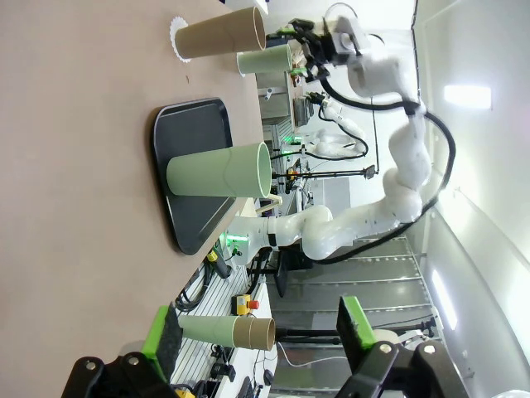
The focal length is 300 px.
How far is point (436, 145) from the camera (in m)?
3.253
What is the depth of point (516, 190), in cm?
164.9
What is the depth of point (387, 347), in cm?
9.6
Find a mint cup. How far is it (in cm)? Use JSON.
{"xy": [238, 172], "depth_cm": 41.8}
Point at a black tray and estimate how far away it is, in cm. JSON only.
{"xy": [188, 128], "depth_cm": 55.8}
